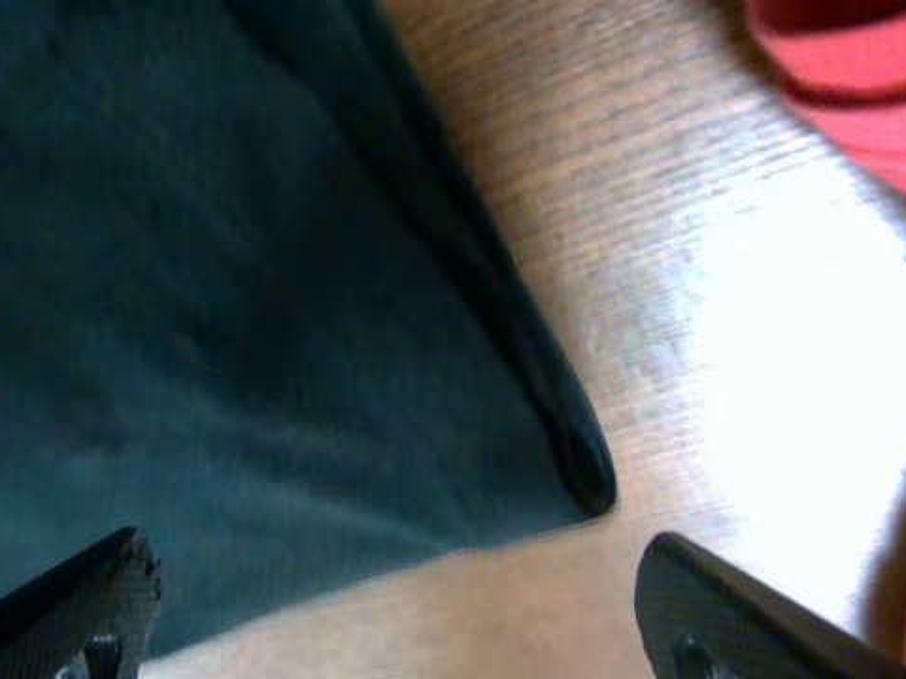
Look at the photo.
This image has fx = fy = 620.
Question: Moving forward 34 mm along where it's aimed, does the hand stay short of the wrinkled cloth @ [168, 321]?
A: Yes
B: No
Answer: B

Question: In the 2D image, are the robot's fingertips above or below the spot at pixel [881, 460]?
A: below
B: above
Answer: A

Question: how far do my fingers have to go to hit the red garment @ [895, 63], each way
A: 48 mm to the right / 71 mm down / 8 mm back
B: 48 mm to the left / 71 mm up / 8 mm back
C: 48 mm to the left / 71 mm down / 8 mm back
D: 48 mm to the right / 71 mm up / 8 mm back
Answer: D

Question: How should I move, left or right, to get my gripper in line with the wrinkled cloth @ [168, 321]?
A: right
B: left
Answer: B

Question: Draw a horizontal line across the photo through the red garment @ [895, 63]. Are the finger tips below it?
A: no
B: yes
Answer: B

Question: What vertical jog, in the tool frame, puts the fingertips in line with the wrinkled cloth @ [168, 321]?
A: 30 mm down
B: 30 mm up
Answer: B

